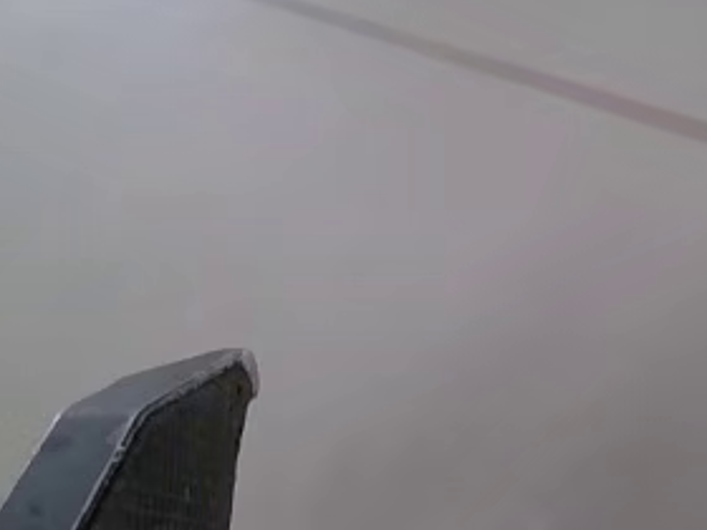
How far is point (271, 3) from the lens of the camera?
0.937 feet

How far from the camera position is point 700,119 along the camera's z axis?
0.213 metres

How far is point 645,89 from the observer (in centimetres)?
22.3

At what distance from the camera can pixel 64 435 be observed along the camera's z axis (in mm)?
77

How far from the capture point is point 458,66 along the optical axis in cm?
24.4

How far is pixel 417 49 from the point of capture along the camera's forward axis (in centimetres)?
25.2

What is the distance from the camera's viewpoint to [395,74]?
0.248 m

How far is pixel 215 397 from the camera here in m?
0.093

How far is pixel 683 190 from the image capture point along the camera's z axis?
19.9cm
